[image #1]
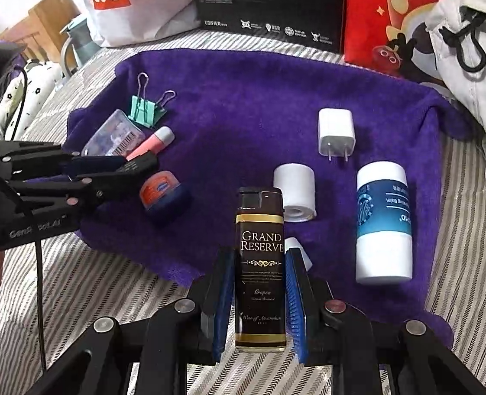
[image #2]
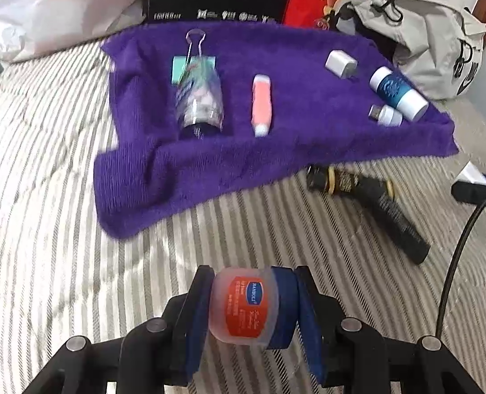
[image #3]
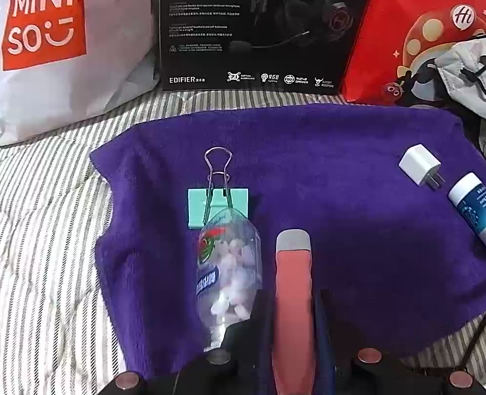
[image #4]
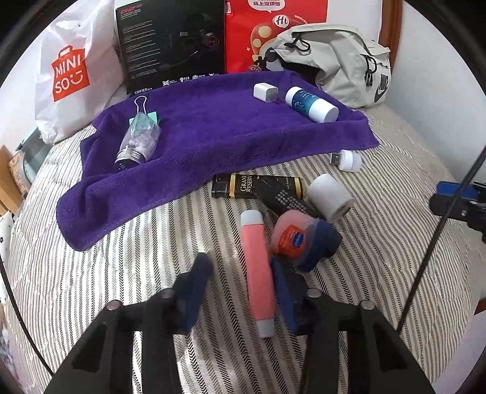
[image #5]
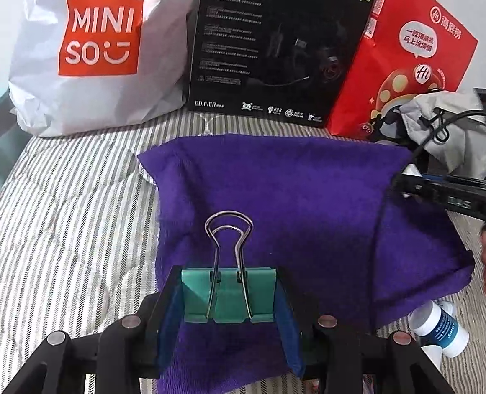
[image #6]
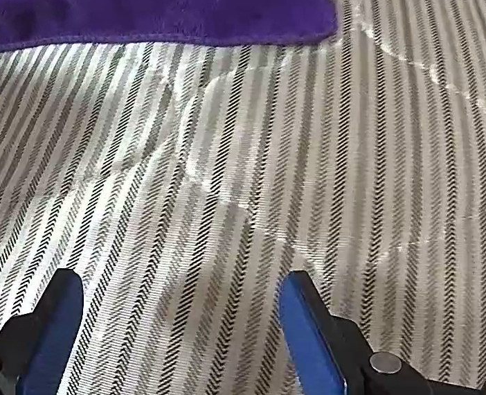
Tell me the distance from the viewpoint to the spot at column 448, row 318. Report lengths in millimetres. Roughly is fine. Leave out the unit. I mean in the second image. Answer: 150
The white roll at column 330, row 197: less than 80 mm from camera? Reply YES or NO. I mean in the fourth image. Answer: NO
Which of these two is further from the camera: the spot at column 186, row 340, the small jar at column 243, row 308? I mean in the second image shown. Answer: small jar at column 243, row 308
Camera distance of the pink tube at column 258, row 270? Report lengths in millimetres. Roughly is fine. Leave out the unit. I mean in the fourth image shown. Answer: 107
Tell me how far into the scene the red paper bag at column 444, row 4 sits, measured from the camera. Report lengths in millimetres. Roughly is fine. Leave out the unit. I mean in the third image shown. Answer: 221
